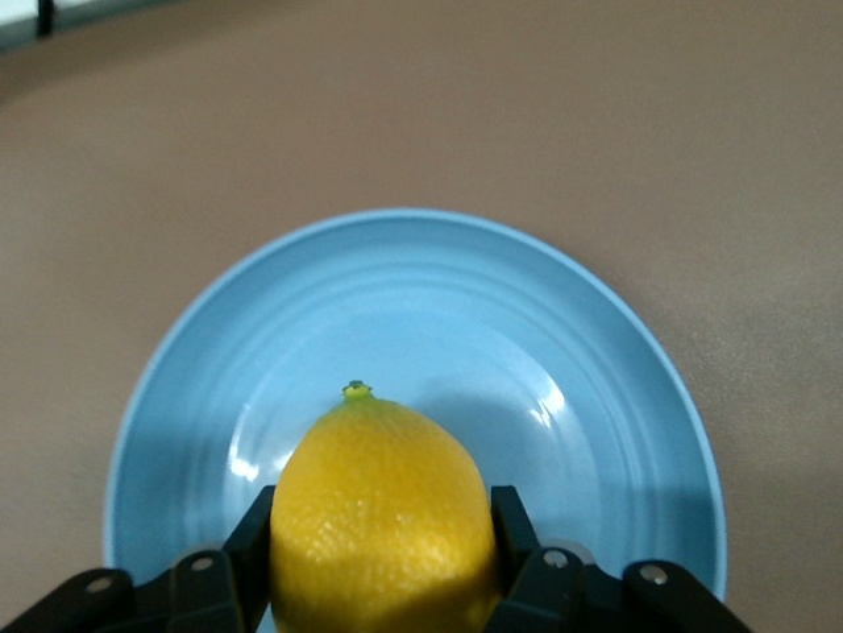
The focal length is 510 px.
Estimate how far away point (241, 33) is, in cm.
23.0
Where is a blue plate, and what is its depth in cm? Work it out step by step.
Position in the image: (469, 323)
Edge pixels: (136, 391), (692, 406)
Apparent size = sqrt((692 - 136)^2 + (406 - 391)^2) = 556 px
True size ≈ 18.5 cm
Distance from the camera = focal length * true size / apparent size = 510 * 18.5 / 556 = 17.0 cm
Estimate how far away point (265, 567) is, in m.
0.13
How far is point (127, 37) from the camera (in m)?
0.24
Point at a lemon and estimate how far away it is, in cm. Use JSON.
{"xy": [382, 543], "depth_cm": 11.0}
